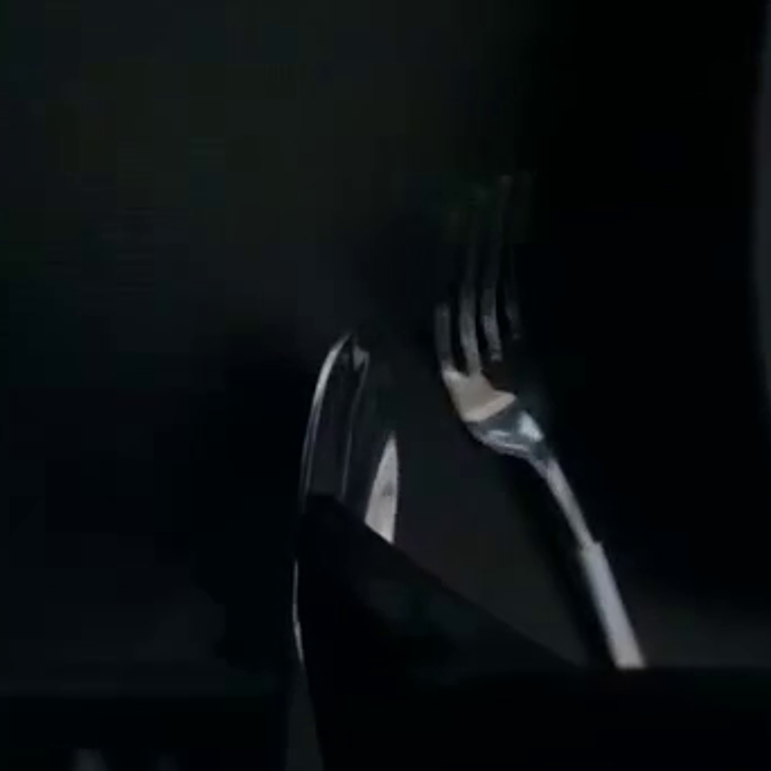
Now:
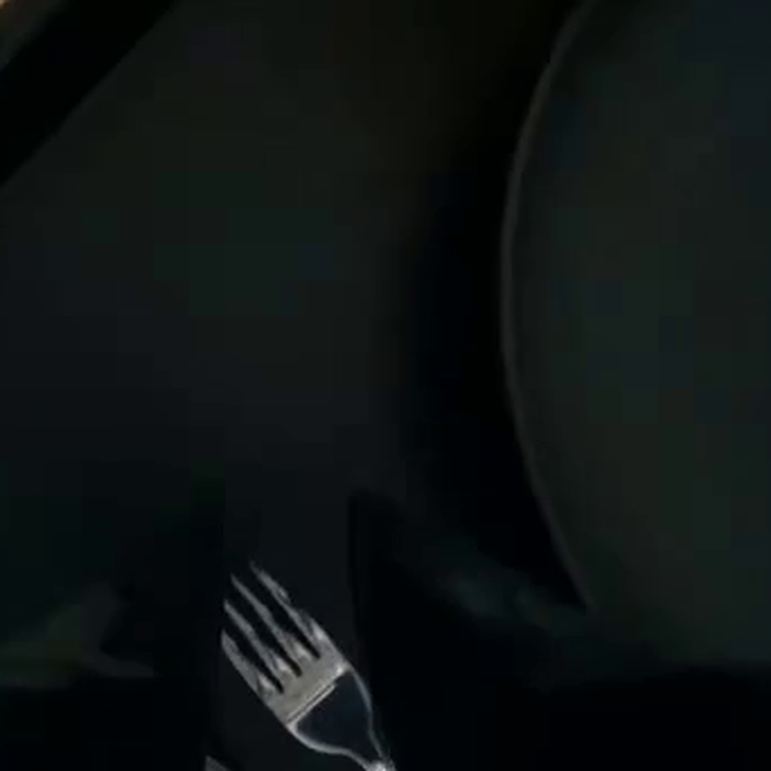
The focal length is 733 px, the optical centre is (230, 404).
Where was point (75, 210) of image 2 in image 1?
out of view
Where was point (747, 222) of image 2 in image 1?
out of view
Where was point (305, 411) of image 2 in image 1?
[404, 177]
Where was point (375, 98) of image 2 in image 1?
out of view
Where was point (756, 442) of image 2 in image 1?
out of view
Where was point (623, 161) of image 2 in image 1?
out of view
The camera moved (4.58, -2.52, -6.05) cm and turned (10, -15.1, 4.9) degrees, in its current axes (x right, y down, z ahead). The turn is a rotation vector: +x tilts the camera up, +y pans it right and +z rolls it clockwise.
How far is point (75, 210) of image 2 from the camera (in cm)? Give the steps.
Match in image 1: out of view, so can't triangulate
Depth ≈ 18.6 cm
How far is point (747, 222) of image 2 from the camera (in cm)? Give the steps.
Match in image 1: out of view, so can't triangulate
Depth ≈ 20.2 cm
